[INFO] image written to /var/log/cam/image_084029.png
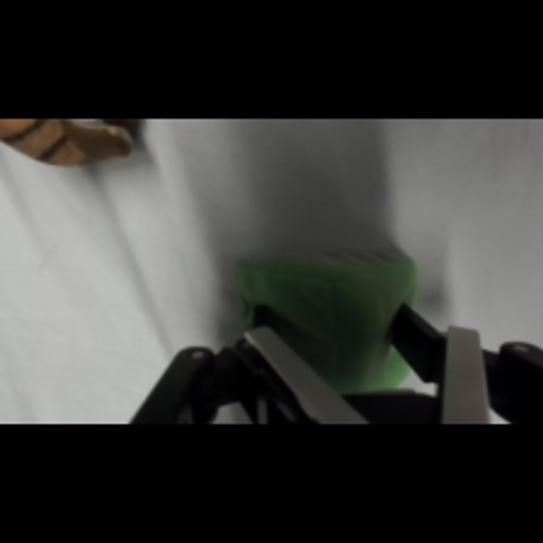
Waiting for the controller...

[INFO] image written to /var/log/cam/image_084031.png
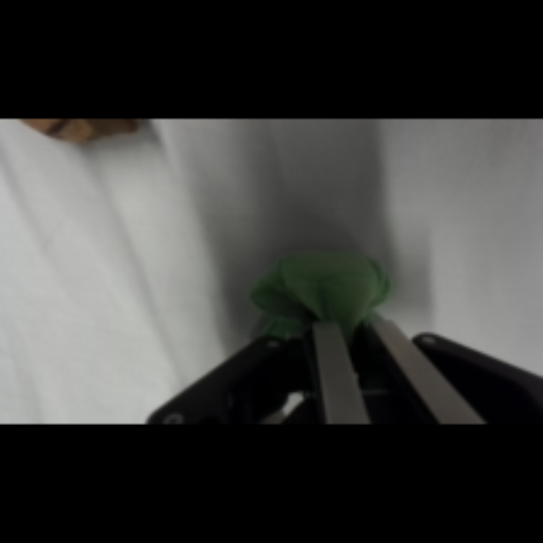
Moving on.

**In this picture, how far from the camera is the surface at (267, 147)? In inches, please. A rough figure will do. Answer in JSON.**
{"value_in": 6}

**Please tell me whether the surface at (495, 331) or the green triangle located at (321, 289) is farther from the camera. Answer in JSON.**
{"value": "surface at (495, 331)"}

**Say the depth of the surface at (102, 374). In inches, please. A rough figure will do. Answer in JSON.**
{"value_in": 8}

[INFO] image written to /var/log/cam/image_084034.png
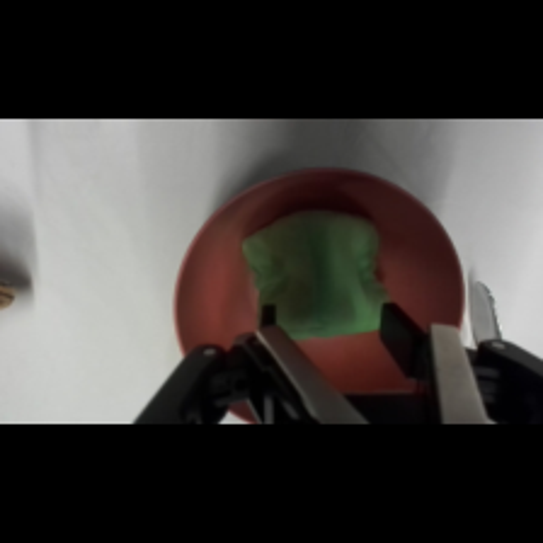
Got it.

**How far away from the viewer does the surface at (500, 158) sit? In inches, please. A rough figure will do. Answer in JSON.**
{"value_in": 8}

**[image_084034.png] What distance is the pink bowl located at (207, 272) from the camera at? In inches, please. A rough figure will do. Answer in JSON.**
{"value_in": 8}

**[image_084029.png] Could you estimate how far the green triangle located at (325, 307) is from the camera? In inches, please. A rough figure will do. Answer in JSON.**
{"value_in": 5}

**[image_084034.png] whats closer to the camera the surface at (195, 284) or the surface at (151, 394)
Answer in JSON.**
{"value": "surface at (195, 284)"}

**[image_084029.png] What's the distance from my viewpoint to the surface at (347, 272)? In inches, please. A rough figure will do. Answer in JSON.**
{"value_in": 5}

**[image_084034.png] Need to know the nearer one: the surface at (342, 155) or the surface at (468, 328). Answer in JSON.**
{"value": "surface at (342, 155)"}

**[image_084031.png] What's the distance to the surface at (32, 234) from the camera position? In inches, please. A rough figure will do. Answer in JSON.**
{"value_in": 7}

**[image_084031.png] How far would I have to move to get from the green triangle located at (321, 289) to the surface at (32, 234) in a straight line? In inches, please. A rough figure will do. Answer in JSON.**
{"value_in": 7}

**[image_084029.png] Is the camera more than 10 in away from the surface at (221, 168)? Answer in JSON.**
{"value": false}

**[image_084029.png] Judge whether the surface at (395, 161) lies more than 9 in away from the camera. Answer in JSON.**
{"value": false}

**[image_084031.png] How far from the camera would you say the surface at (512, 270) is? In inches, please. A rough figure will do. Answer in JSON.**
{"value_in": 7}

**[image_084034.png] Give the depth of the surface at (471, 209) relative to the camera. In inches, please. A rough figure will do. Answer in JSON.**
{"value_in": 9}

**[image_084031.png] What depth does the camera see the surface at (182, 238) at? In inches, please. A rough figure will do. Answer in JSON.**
{"value_in": 7}

